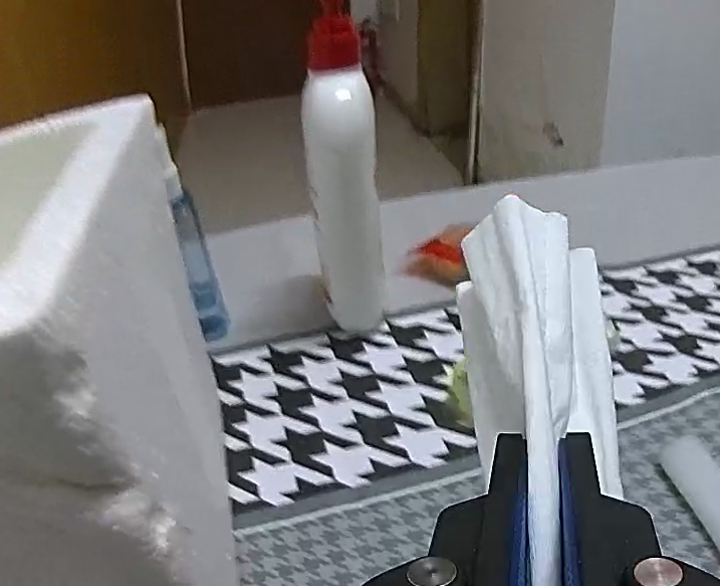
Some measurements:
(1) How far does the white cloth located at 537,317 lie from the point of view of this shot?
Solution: ~0.4 feet
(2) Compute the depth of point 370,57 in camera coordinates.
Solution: ~11.7 feet
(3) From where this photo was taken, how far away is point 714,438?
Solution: ~0.8 feet
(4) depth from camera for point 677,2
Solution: ~3.9 feet
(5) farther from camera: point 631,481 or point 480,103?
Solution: Point 480,103
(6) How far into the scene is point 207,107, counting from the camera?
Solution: ~12.2 feet
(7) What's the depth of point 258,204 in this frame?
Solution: ~7.9 feet
